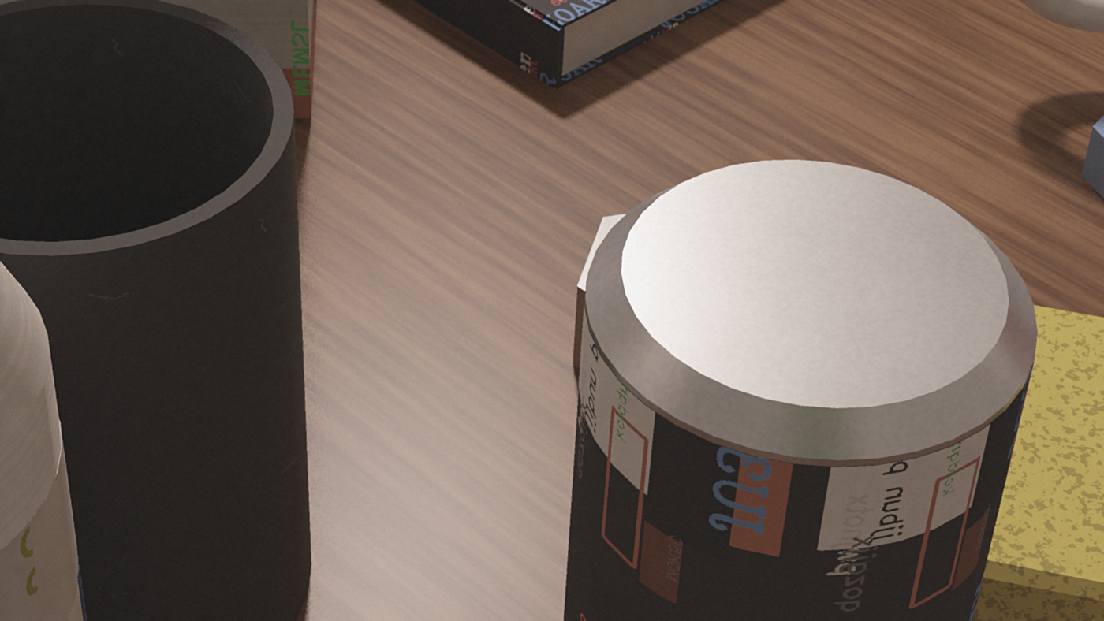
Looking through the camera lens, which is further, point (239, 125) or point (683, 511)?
point (239, 125)

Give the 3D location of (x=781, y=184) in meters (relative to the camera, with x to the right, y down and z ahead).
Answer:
(0.028, -0.015, 0.281)

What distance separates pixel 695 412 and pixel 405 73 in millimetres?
287

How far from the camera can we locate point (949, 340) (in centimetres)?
26.0

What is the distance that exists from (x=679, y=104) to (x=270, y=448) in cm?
18.6

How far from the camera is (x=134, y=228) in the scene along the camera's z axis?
1.302 feet

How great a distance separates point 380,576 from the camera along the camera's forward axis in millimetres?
410

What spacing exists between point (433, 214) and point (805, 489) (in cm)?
24.5

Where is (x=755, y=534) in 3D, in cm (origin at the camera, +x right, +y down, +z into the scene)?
(2.3, 2.5, 25.9)

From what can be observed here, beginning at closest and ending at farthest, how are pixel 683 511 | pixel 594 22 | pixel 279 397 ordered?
pixel 683 511 → pixel 279 397 → pixel 594 22

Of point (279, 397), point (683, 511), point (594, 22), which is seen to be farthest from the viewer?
point (594, 22)

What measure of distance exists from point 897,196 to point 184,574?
0.474 ft

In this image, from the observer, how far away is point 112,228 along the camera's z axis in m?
0.397

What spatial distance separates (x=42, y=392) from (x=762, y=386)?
0.092 m

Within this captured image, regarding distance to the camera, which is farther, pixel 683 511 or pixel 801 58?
pixel 801 58

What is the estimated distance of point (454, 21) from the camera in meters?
0.544

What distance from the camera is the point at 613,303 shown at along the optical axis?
26.5cm

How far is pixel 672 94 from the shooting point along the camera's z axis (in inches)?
20.75

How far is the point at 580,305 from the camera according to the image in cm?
44.4

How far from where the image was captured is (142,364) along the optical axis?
0.336m

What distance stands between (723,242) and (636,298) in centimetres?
1.5

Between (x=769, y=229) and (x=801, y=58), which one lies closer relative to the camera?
(x=769, y=229)

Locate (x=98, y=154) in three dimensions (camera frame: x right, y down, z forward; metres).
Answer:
(-0.076, -0.026, 0.386)
